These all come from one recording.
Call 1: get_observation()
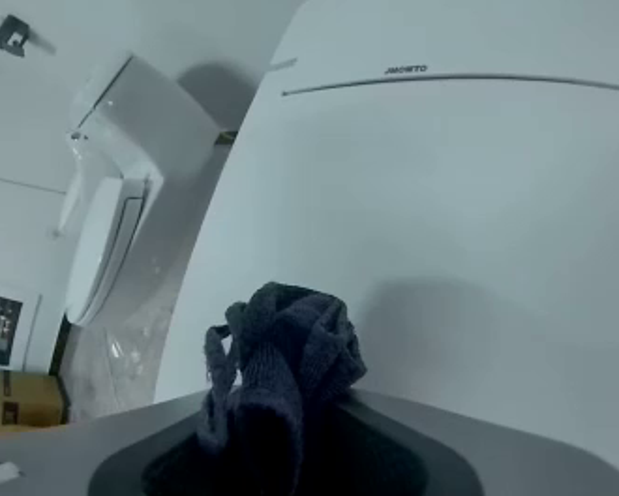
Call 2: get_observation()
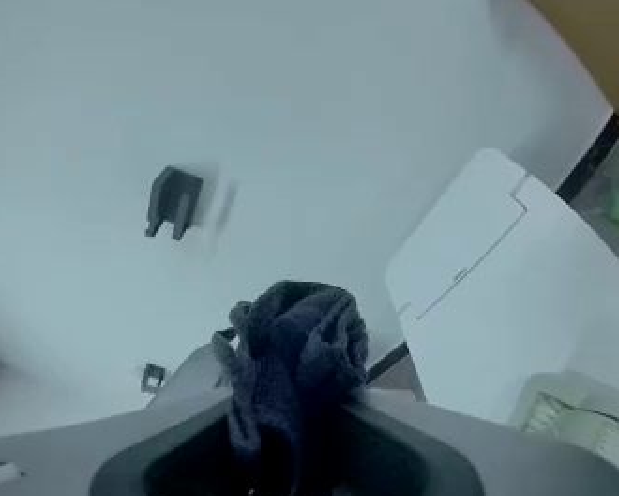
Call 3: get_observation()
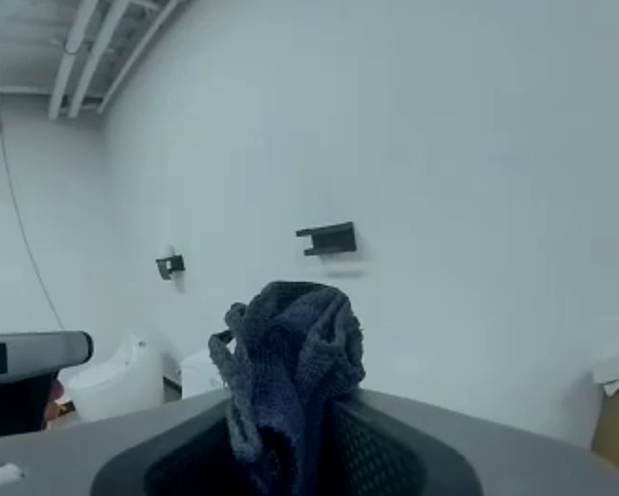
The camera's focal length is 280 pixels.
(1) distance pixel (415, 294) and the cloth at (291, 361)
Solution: Approximately 79.9 centimeters
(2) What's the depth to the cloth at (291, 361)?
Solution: Approximately 9.1 centimeters
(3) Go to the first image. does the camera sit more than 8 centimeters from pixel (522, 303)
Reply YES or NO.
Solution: YES
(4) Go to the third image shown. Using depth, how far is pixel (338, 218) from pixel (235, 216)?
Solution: Approximately 51.3 centimeters
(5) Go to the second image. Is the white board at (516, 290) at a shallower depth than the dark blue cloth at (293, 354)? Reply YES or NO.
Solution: NO
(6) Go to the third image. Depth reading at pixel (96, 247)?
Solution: Approximately 205.9 centimeters
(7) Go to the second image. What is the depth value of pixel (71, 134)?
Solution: Approximately 54.5 centimeters
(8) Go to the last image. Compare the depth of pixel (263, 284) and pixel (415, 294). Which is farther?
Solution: Pixel (263, 284)
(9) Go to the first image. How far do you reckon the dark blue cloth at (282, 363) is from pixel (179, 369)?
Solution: Approximately 21.0 centimeters
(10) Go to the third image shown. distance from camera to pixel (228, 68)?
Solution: Approximately 108.5 centimeters
